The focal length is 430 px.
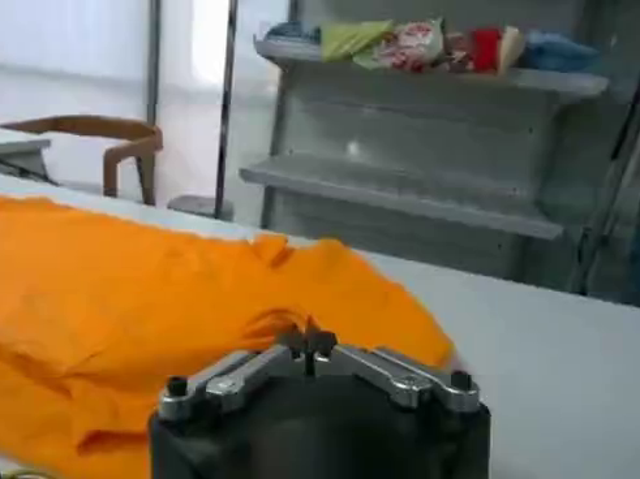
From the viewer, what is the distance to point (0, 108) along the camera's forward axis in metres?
2.187

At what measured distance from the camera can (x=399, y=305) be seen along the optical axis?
15.77 inches

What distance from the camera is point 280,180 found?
1295 millimetres

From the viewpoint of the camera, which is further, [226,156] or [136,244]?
[226,156]

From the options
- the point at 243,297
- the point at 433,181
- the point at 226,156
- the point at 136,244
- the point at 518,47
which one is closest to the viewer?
the point at 243,297

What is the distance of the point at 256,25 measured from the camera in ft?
4.270

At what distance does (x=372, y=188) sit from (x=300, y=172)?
23.3 centimetres

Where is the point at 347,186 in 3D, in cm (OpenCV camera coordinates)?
(7.8, -15.4, 127.8)

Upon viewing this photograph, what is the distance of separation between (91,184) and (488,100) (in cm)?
178.8

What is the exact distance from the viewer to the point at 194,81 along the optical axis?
188.3cm

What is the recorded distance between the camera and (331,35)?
3.768 feet

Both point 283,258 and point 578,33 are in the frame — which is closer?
point 283,258

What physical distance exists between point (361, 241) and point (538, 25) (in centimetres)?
88.1

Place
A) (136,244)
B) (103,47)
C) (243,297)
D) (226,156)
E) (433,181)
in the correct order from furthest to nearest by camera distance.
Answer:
(103,47)
(433,181)
(226,156)
(136,244)
(243,297)

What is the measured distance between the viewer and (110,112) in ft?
6.690

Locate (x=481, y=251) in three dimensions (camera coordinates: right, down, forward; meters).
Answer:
(0.559, 0.044, 1.531)

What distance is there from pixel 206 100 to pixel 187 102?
0.099m

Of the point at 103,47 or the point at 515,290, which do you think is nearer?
the point at 515,290

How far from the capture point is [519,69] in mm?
1080

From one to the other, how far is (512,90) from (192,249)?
4.184ft

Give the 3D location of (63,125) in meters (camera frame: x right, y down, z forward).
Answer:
(-1.085, -0.482, 1.759)

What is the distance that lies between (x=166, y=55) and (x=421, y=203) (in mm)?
1370

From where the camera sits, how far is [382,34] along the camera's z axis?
1105 mm
